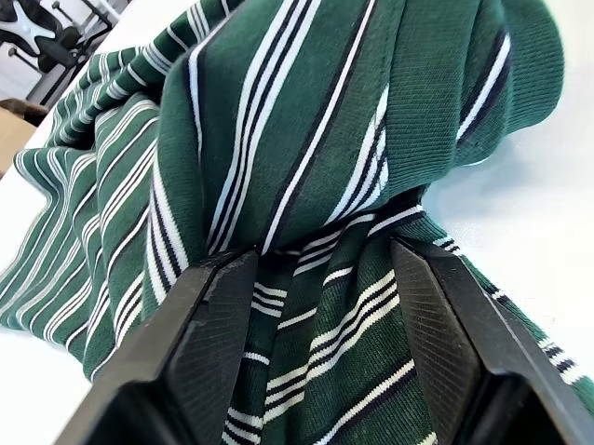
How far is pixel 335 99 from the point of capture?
3.55 inches

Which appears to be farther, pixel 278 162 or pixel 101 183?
pixel 101 183

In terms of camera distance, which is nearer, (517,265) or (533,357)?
(533,357)

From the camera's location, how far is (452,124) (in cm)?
8.5

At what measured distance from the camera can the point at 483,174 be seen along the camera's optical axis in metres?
0.106

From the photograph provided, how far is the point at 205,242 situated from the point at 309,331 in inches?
1.84

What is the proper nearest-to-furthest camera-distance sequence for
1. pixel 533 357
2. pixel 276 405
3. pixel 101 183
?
pixel 533 357, pixel 276 405, pixel 101 183

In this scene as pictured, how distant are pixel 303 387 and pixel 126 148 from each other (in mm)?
140

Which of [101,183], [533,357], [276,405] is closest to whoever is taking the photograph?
[533,357]

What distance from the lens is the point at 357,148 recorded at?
9.3cm

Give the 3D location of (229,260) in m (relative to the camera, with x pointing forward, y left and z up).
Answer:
(0.085, 0.020, -0.011)

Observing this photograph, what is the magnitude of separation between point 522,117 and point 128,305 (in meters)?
0.152

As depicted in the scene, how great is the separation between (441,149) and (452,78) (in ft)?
0.069

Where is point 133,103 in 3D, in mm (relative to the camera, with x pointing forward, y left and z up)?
(186, 103, 74)

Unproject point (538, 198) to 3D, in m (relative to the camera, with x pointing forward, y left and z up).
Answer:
(0.093, -0.082, 0.008)

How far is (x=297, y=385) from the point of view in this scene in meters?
0.086

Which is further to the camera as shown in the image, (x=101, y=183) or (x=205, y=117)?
(x=101, y=183)

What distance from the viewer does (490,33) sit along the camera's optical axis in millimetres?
84

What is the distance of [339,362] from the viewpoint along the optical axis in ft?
0.278

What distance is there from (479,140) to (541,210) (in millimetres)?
33

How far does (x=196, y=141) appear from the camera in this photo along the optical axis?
0.318ft

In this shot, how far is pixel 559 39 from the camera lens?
3.17 inches
